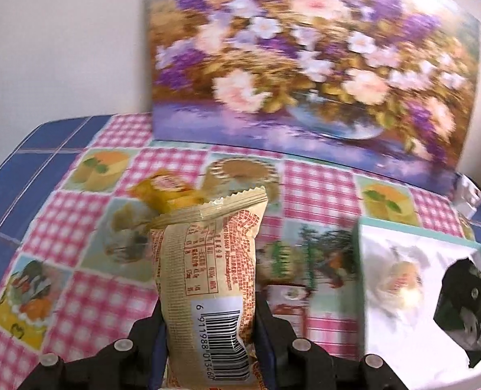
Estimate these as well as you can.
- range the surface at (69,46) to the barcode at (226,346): 654 millimeters.
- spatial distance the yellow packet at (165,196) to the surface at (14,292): 262 millimeters.
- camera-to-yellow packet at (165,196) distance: 283 millimeters.
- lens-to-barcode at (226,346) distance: 82 millimeters.
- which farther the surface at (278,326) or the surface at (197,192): The surface at (197,192).
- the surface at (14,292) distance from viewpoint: 215 millimeters.
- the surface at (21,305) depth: 206 millimeters.
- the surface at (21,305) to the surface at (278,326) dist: 336 millimeters.
